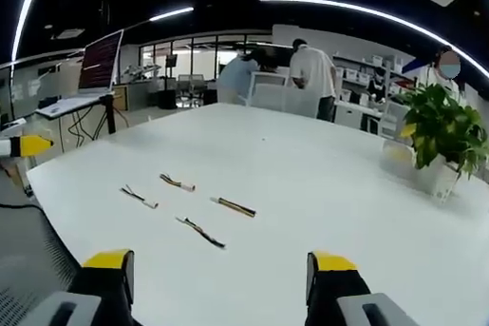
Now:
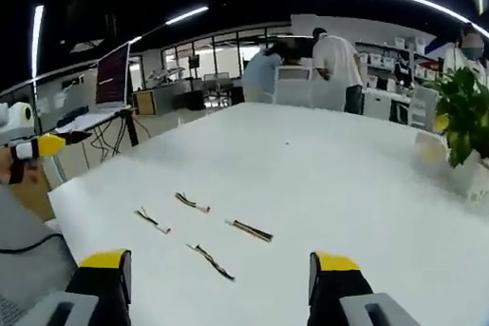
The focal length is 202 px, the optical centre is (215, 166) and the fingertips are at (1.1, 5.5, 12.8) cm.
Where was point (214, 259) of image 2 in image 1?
[203, 231]
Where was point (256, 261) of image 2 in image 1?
[244, 233]
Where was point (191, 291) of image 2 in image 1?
[183, 258]
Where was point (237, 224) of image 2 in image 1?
[222, 201]
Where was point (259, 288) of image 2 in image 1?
[249, 255]
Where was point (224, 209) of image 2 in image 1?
[210, 189]
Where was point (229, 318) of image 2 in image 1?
[223, 283]
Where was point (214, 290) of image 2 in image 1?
[204, 256]
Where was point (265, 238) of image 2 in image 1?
[249, 213]
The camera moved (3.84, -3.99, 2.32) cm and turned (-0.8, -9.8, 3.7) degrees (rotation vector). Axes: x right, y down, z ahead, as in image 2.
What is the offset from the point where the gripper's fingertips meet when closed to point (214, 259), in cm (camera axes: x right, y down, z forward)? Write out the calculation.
Same point in image 1: (203, 231)
Lens distortion: too large to triangulate
Depth ≈ 25.5 cm
Right of the camera ≈ -0.2 cm
Down from the camera ≈ 12.8 cm
From the fingertips = (right, down, depth) - fingertips = (-0.2, 12.8, 25.5) - (1.1, 5.5, 12.8) = (-1.3, 7.3, 12.7) cm
Between the fingers? no
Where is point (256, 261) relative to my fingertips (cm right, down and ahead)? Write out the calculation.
Same point in image 1: (244, 233)
Lens distortion: too large to triangulate
Depth ≈ 24.4 cm
Right of the camera ≈ 5.5 cm
Down from the camera ≈ 12.7 cm
From the fingertips = (right, down, depth) - fingertips = (5.5, 12.7, 24.4) - (1.1, 5.5, 12.8) = (4.4, 7.2, 11.6) cm
Between the fingers? no
